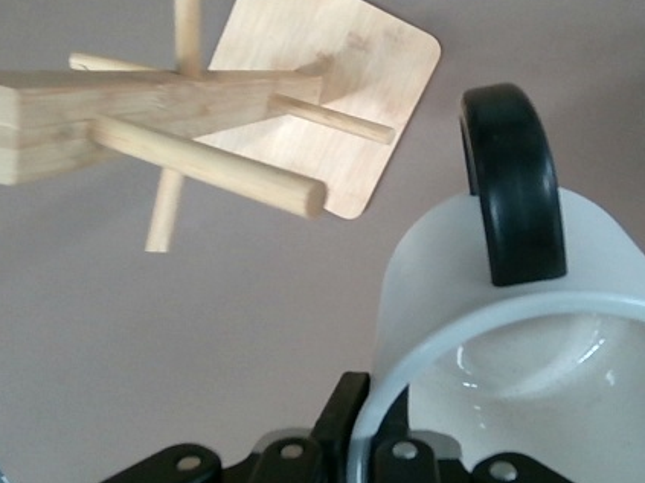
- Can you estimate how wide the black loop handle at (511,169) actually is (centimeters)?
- 1.7 centimeters
